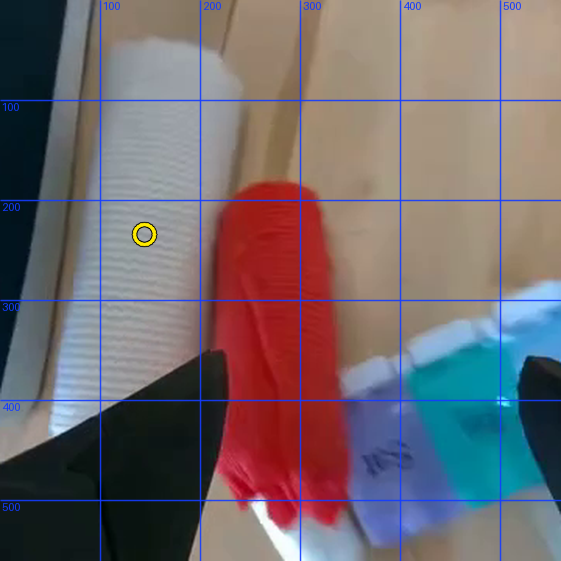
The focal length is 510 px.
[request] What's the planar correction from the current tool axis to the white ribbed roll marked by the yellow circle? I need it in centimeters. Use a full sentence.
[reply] Aligning the claw with the white ribbed roll marked by the yellow circle in the end effector's frame takes 7.6 cm left and 1.1 cm up.
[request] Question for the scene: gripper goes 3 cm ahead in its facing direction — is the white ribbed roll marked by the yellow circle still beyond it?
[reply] Yes
